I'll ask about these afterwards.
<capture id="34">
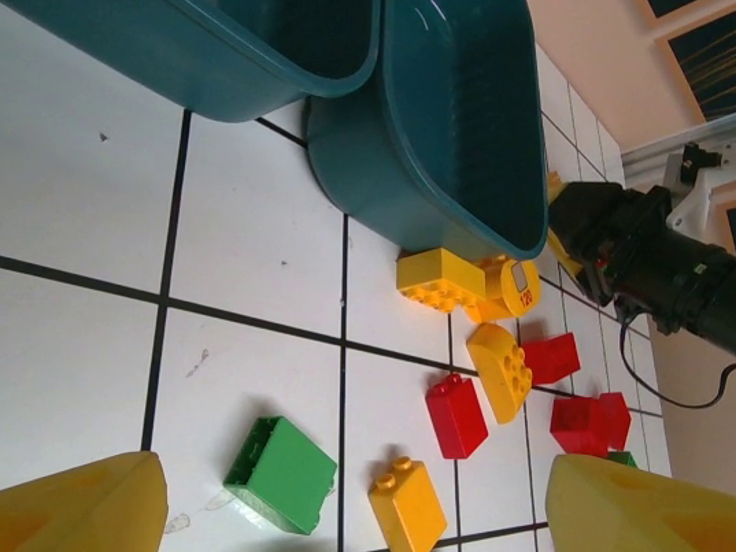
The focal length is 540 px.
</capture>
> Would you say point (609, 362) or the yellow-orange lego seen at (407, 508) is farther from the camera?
point (609, 362)
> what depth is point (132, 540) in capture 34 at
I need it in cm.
7.9 cm
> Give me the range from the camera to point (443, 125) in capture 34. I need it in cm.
40.0 cm
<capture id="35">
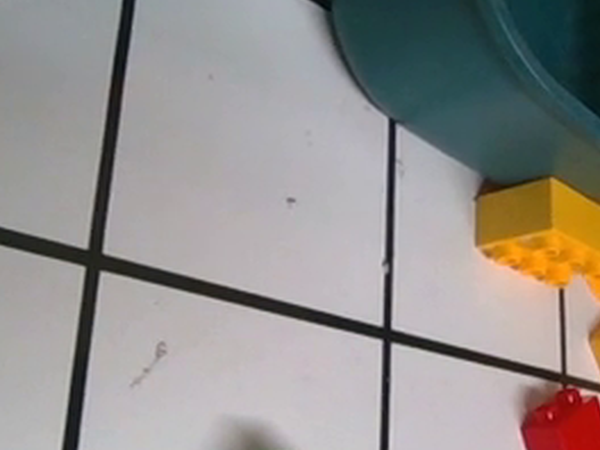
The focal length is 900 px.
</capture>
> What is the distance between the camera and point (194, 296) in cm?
22.7 cm
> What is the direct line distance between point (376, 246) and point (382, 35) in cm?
6.4 cm
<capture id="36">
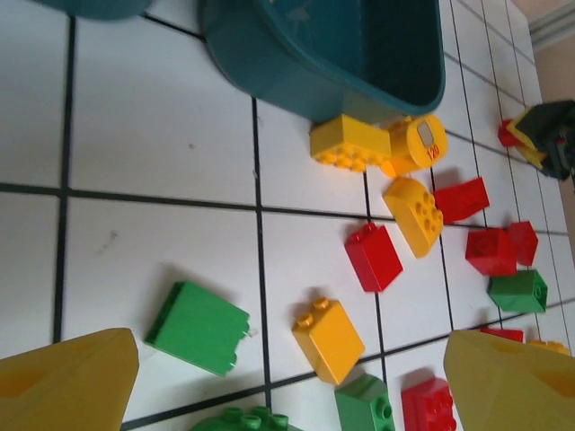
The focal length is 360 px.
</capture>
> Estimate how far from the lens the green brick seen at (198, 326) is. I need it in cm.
16.2 cm
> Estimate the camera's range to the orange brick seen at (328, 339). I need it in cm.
20.6 cm
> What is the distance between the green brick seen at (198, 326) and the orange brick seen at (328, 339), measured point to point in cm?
8.2 cm
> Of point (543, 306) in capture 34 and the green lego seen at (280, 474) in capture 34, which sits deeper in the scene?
point (543, 306) in capture 34
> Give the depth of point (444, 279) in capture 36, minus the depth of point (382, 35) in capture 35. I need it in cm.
5.9 cm
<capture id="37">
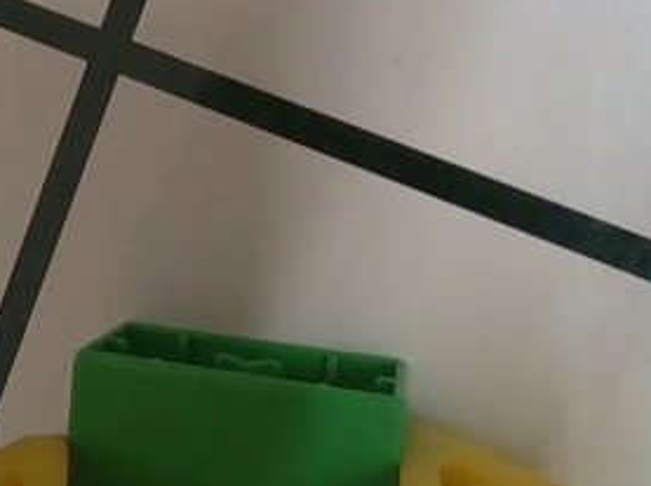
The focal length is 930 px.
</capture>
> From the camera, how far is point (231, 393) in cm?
8.4 cm
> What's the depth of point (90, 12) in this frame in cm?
9.9 cm
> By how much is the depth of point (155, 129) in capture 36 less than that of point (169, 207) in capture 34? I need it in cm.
3.2 cm
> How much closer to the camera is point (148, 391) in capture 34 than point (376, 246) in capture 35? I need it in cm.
8.6 cm
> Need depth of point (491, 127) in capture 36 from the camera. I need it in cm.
45.0 cm
